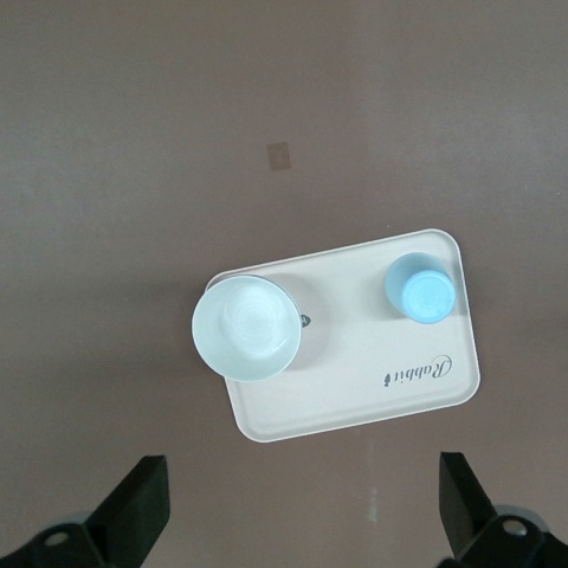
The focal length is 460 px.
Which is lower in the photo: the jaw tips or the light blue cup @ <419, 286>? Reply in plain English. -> The jaw tips are lower in the photo.
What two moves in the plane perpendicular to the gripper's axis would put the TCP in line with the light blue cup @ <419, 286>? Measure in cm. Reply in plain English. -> Aligning the claw with the light blue cup @ <419, 286> in gripper coordinates takes 9.5 centimeters right and 3.8 centimeters up.
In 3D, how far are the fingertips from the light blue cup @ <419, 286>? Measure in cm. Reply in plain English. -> Distance from the claw tips to the light blue cup @ <419, 286> is estimated at 32.0 centimeters.
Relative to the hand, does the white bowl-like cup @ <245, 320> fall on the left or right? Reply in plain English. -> Measured against the claw, the white bowl-like cup @ <245, 320> lies left.
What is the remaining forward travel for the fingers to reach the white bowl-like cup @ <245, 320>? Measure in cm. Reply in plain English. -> Counting only the direction the gripper points, the white bowl-like cup @ <245, 320> is ahead of the jaw tips by 37.7 centimeters.
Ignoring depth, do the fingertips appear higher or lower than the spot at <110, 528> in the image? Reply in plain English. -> The fingertips are higher in the image.
